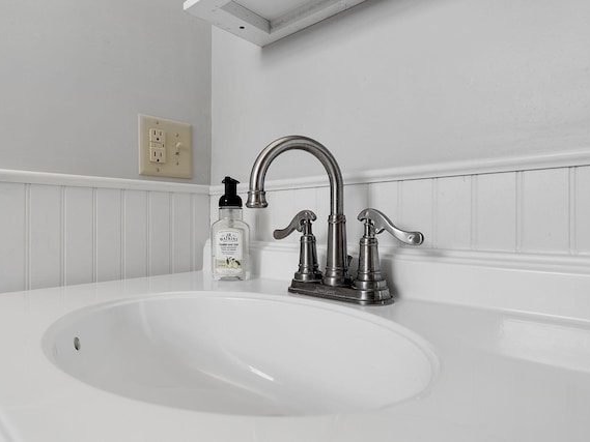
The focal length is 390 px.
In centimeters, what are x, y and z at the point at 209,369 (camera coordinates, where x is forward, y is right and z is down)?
(60, -13, 23)

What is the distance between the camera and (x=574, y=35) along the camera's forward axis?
0.52 meters

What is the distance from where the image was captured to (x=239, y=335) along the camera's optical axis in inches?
24.6

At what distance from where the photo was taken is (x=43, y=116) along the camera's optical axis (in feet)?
2.44

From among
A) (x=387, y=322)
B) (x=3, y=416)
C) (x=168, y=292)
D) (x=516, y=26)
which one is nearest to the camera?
(x=3, y=416)

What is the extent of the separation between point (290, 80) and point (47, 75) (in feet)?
1.60

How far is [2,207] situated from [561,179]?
0.90 m

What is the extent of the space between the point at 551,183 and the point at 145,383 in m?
0.62

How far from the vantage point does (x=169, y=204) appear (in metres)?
0.93

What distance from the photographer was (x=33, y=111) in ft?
2.41

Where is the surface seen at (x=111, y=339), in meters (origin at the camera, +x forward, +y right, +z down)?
(0.57, -0.27, 0.18)

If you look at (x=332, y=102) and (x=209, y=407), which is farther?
(x=332, y=102)

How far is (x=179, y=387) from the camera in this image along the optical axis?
549mm

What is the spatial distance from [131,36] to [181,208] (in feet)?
1.34

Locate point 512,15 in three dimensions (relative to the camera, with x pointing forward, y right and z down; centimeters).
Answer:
(56, 31, -30)

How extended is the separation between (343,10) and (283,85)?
193 mm

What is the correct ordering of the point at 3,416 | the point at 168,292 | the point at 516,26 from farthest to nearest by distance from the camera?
the point at 168,292, the point at 516,26, the point at 3,416

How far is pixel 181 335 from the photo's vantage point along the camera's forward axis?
64 cm

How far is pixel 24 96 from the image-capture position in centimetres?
72

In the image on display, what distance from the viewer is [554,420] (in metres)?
0.24

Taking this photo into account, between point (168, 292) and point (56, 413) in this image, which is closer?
point (56, 413)

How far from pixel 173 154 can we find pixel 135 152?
0.09m

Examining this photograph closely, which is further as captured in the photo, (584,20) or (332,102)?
(332,102)
